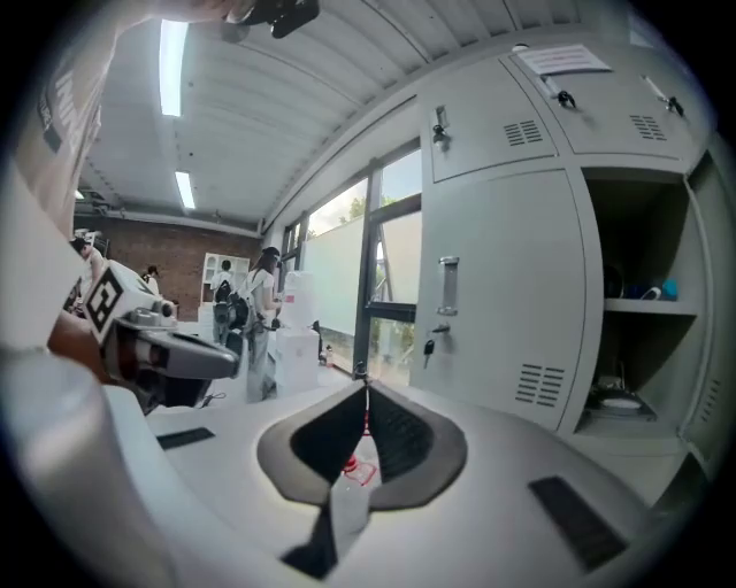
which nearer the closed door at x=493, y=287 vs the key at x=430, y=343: closed door
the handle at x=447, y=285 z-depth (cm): 30.4
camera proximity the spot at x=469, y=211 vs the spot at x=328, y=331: spot at x=469, y=211
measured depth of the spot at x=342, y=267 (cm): 183.9
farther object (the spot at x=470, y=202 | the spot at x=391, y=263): spot at x=391, y=263
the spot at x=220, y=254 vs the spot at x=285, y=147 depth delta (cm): 142.6
